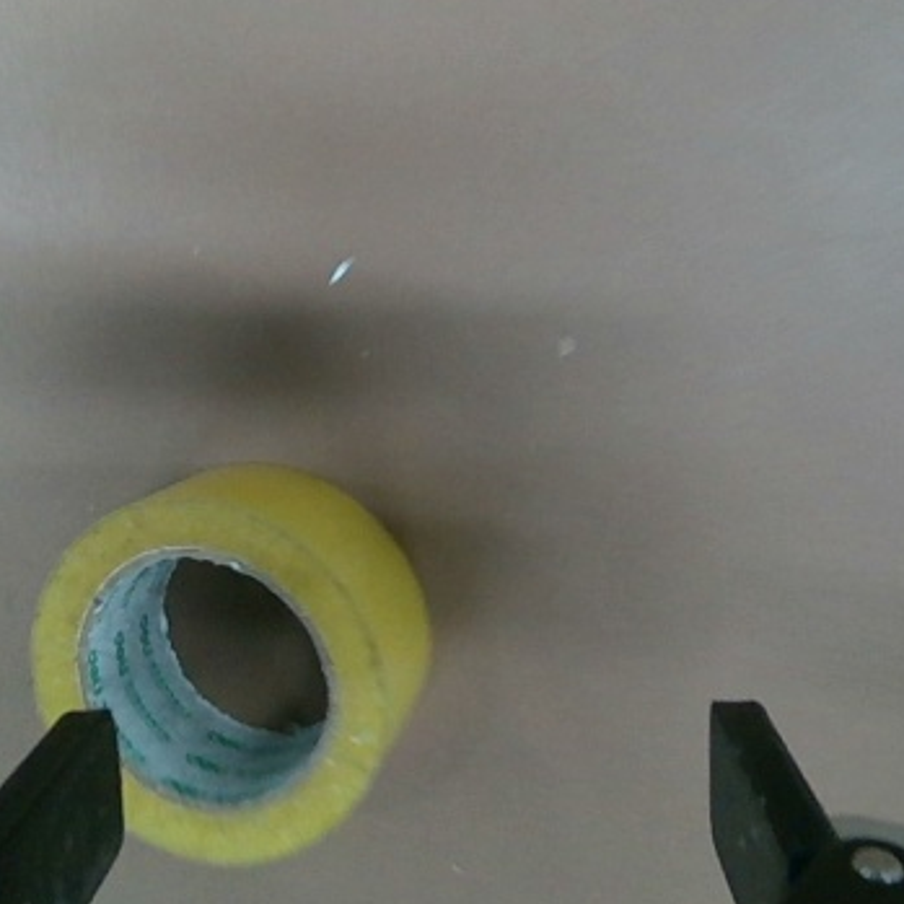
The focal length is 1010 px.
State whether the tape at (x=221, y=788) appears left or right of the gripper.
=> Left
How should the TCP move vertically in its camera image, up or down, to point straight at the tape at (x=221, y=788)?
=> Down
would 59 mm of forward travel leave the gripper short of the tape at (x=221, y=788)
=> Yes
